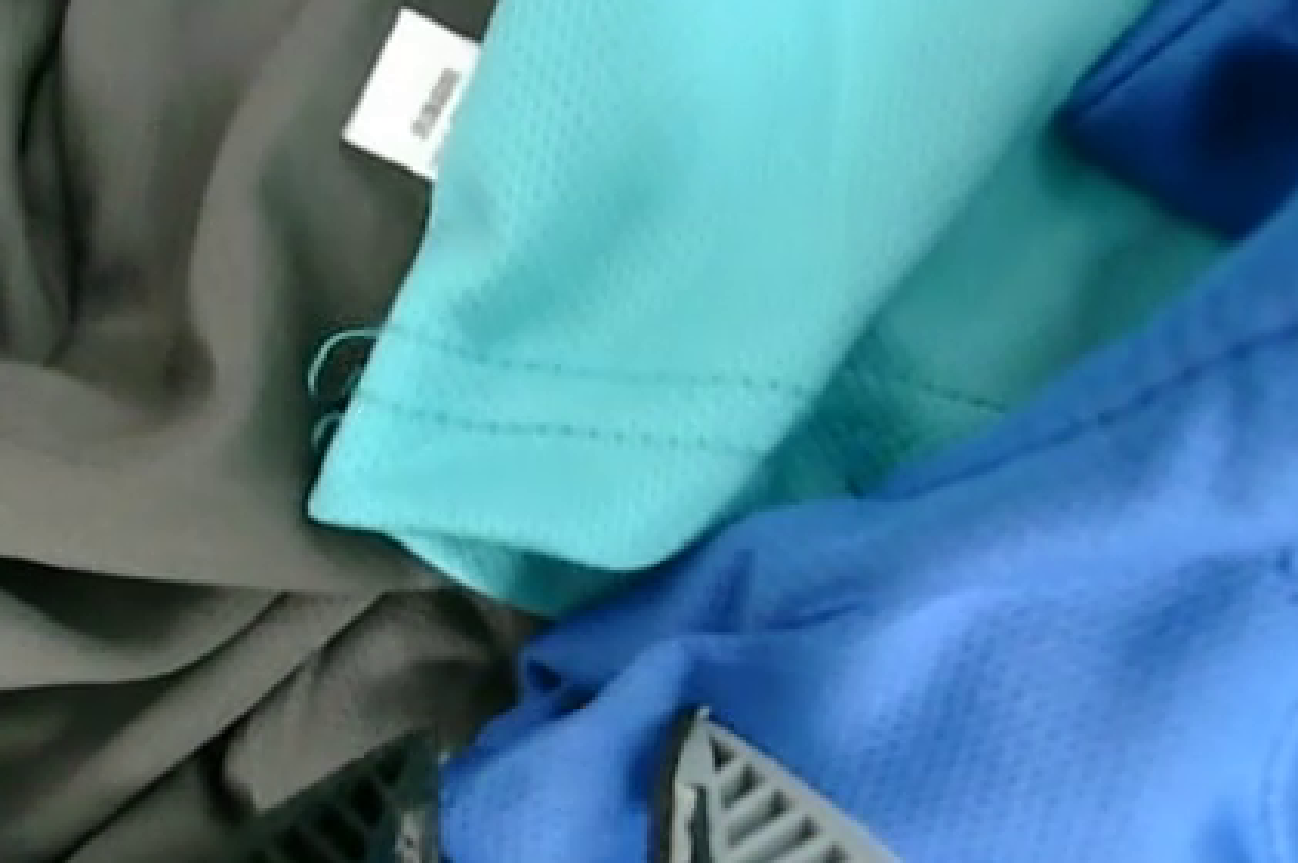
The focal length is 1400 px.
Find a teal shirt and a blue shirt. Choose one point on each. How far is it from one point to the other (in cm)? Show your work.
Teal shirt: at (759, 158), depth ≈ 12.3 cm
Blue shirt: at (1126, 750), depth ≈ 11.9 cm
Gap in the image plane ≈ 5.9 cm
Depth gap = 12.3 - 11.9 = 0.4 cm
Straight-line distance = sqrt(gap in the image plane^2 + depth gap^2) = sqrt(5.9^2 + 0.4^2) = 5.9 cm
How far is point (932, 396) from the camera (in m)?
0.14
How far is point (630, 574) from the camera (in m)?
0.13
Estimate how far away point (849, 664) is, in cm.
12.3
